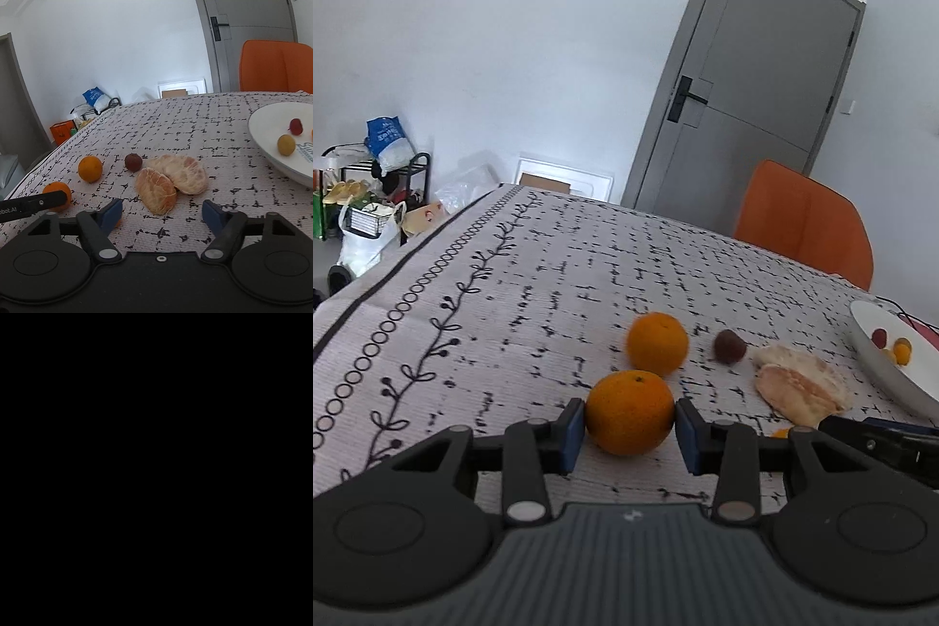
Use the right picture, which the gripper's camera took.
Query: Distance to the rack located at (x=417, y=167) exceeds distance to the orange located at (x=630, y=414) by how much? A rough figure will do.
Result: 1.28 metres
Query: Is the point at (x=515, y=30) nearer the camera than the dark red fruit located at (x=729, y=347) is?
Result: No
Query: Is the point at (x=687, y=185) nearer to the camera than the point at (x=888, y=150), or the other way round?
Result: The point at (x=888, y=150)
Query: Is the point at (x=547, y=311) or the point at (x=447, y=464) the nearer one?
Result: The point at (x=447, y=464)
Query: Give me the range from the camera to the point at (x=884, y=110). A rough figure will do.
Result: 1.05 metres
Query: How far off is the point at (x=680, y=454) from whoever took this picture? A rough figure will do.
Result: 0.17 metres
